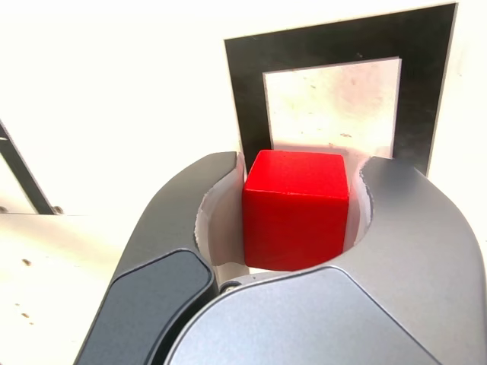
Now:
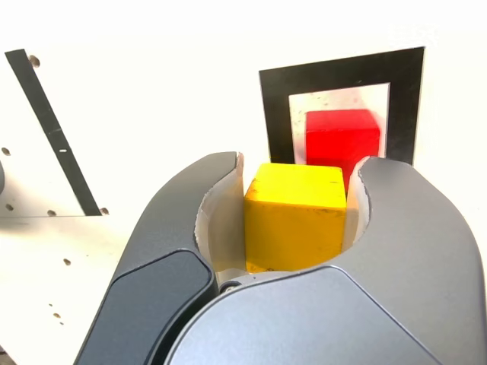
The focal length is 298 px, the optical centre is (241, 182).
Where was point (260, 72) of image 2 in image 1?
[226, 42]
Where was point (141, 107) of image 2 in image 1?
[82, 87]
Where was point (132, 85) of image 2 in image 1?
[69, 58]
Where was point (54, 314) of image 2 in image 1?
[22, 314]
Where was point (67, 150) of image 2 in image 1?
[8, 140]
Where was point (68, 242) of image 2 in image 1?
[24, 242]
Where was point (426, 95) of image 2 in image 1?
[453, 75]
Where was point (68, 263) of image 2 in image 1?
[28, 264]
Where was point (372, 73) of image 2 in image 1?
[378, 43]
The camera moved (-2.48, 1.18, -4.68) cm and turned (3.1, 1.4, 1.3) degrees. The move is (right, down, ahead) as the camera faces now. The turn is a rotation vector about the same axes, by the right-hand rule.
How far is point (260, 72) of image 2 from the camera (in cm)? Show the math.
Match in image 1: (226, 42)
Lens distortion: small
With the camera's turn undone = (226, 42) rotated by (-3.1, -1.4, -1.3) degrees = (216, 61)
Shift in x = 216 − 260 = -44 px
Pixels from centre = 216 − 241 = -25 px
Depth = (focal length × move right − pixels from centre × move ahead) / shift = (298 × (-2.48) − (-25) × (-4.68)) / (-44) = (-739.04 − 117) / (-44) = -856.04 / (-44) = 19.5 cm
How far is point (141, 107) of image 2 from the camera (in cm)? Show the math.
Match in image 1: (82, 87)
Lens distortion: small
With the camera's turn undone = (82, 87) rotated by (-3.1, -1.4, -1.3) degrees = (73, 107)
Shift in x = 73 − 141 = -68 px
Pixels from centre = 73 − 241 = -168 px
Depth = (focal length × move right − pixels from centre × move ahead) / shift = (298 × (-2.48) − (-168) × (-4.68)) / (-68) = (-739.04 − 786.24) / (-68) = -1525.28 / (-68) = 22.4 cm
